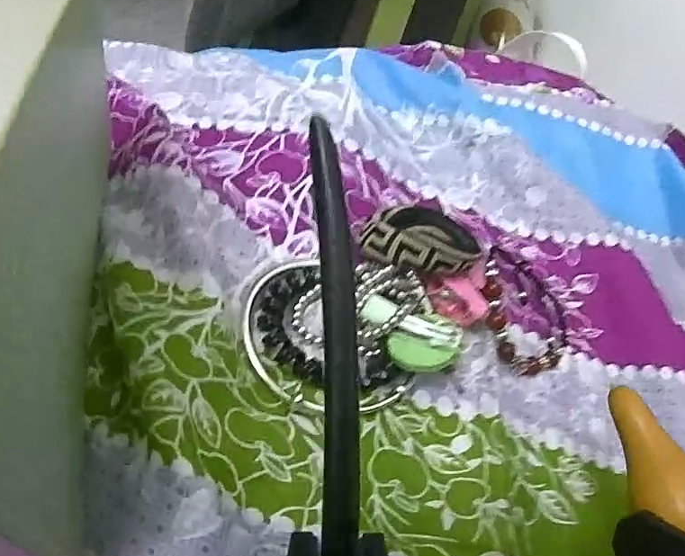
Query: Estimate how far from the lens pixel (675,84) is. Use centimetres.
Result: 51.8cm, roughly.
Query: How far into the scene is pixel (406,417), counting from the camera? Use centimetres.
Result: It's about 18.3cm away.
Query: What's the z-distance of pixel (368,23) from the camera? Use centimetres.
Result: The camera is 63.7cm from pixel (368,23).
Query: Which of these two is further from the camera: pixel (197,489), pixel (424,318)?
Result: The farther one is pixel (424,318).
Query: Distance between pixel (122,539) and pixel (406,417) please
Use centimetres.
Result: The distance is about 10.2cm.
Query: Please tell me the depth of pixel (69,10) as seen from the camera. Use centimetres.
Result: I'd estimate 11.0cm.
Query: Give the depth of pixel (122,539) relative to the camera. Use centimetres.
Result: Pixel (122,539) sits about 12.0cm away.
